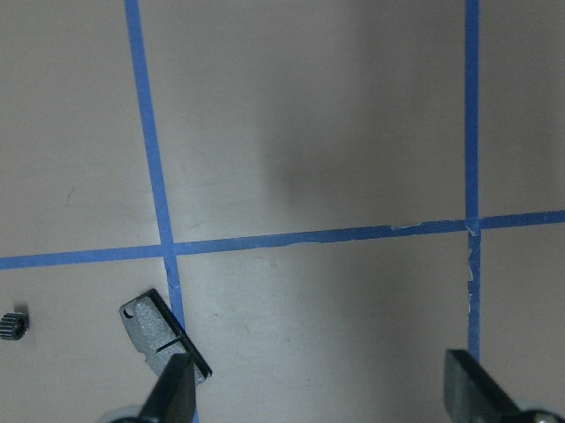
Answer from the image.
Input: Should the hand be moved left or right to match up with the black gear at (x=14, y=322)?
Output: left
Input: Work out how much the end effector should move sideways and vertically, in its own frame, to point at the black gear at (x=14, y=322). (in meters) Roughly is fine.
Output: left by 0.23, down by 0.05
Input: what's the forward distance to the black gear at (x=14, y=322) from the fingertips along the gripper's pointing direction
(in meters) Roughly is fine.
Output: 0.17
